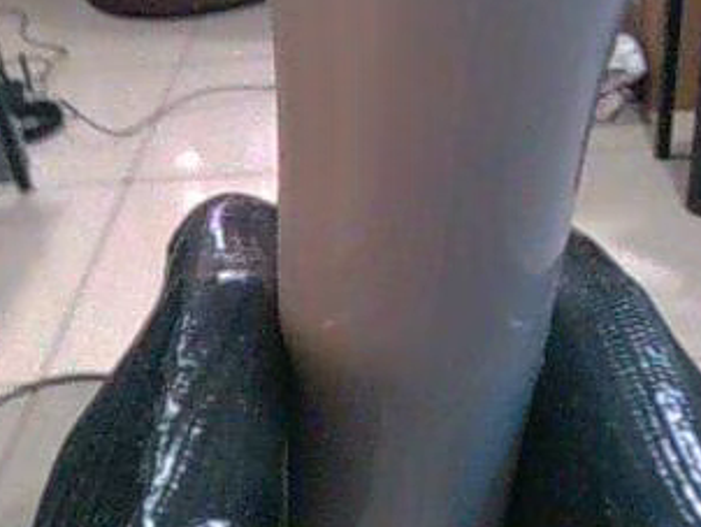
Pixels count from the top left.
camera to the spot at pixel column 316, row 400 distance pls 7.1 cm.
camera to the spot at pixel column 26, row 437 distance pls 88.9 cm.
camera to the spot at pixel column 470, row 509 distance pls 8.0 cm.
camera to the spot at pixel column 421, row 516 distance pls 7.7 cm.
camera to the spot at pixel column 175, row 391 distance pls 6.2 cm.
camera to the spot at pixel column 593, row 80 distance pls 6.0 cm.
